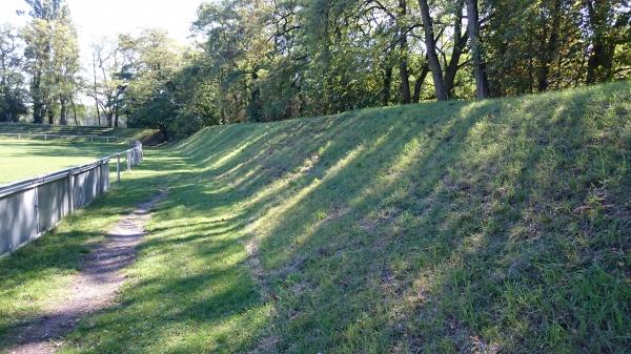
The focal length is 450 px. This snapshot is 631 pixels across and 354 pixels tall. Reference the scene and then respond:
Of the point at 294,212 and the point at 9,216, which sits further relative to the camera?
the point at 294,212

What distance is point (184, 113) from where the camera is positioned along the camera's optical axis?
2414 inches

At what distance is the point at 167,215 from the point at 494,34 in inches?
526

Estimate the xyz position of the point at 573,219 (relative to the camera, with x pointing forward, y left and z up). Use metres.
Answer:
(4.29, -2.44, -0.40)

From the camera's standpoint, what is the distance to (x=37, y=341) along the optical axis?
5.04 m

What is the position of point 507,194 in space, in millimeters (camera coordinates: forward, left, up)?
(5258, -2225, -207)

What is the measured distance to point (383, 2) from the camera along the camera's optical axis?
2341 cm

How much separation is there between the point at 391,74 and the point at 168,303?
24212mm

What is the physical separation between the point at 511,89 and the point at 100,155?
92.4 feet

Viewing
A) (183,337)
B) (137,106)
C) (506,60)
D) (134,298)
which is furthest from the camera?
(137,106)

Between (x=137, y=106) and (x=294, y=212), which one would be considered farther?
(x=137, y=106)

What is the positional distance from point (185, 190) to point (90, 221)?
5.40 meters

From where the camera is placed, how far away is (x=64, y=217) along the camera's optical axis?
1041 centimetres

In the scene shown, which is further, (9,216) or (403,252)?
(9,216)

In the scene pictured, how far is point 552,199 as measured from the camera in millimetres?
4723

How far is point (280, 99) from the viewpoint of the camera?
3419 centimetres

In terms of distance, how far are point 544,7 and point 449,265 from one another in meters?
13.0

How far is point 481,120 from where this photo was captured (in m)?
8.27

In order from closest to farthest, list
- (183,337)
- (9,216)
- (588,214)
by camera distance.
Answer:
(588,214), (183,337), (9,216)

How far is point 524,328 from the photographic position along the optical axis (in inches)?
136

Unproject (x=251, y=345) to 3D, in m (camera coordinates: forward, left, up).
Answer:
(4.76, 0.67, -1.77)

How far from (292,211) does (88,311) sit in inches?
177

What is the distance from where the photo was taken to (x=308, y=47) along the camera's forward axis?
23.7 meters
